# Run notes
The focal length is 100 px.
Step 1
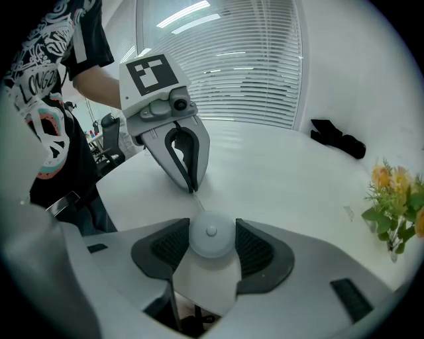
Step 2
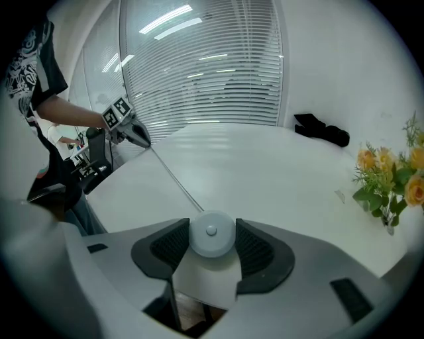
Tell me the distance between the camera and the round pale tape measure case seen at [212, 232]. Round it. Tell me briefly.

It's roughly 10 centimeters from the lens.

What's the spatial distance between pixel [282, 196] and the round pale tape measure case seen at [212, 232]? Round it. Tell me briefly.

About 11 centimeters apart.

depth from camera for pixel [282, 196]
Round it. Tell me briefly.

Depth: 13 centimeters.

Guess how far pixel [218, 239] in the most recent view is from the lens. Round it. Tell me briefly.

It's about 10 centimeters away.

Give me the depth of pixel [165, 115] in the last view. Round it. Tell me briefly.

About 64 centimeters.

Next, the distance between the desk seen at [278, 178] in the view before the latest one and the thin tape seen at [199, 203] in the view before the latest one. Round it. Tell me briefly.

About 14 centimeters apart.

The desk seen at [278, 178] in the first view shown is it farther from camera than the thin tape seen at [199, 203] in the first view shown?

yes

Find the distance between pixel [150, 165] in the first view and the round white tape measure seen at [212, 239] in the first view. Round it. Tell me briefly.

Estimated: 22 centimeters.

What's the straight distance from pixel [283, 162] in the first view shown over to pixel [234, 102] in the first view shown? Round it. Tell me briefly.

About 45 centimeters, straight-line.

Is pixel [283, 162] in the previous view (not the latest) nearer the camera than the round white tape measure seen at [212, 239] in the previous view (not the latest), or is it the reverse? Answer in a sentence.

The round white tape measure seen at [212, 239] in the previous view (not the latest) is closer to the camera.

